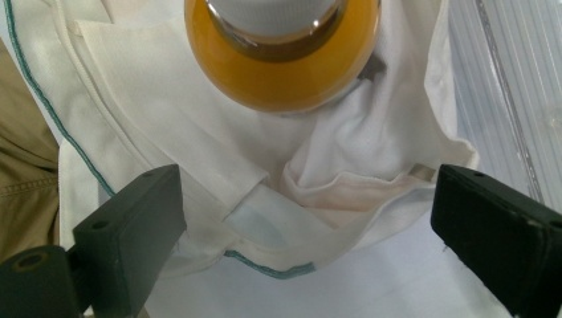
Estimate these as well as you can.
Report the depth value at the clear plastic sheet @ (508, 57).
19.9 centimeters
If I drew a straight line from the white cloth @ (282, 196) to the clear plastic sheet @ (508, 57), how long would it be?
18.4 centimeters
